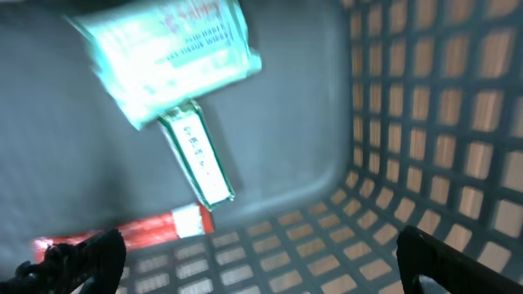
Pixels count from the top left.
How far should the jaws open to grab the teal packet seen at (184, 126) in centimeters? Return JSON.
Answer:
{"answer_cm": 3.3}
